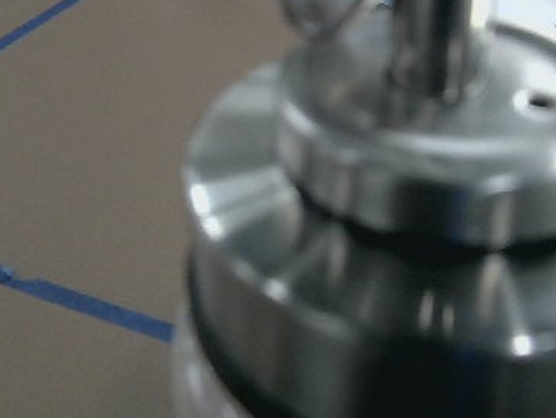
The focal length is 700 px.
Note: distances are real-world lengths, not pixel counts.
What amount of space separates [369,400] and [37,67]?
1.362 feet

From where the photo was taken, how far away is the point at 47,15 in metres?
0.530

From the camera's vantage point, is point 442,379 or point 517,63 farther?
point 517,63

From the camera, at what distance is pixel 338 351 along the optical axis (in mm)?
116

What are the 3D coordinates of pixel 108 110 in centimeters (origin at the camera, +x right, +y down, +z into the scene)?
(-10.6, -6.2, 44.6)

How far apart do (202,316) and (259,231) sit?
0.89 inches

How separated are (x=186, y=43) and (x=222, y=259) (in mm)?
433

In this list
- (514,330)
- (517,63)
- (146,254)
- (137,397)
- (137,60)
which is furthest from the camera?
(137,60)

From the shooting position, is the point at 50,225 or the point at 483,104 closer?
the point at 483,104

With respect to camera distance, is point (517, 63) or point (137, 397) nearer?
point (517, 63)

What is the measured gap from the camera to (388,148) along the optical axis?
0.378ft

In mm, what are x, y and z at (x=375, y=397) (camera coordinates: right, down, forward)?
(16, 31, 117)

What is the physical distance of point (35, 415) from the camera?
28.1 cm

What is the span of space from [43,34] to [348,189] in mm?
448

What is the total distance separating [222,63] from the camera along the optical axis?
51.5 cm

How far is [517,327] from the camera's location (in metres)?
0.111

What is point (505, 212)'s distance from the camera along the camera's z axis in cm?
11.1

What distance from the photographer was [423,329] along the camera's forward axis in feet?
0.364

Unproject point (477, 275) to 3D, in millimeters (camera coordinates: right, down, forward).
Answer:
(33, 11, 115)

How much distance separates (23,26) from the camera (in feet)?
1.680

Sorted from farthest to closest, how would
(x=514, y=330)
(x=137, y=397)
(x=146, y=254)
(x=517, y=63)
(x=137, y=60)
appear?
(x=137, y=60) → (x=146, y=254) → (x=137, y=397) → (x=517, y=63) → (x=514, y=330)

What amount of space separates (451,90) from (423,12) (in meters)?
0.015

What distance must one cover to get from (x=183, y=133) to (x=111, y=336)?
0.162m
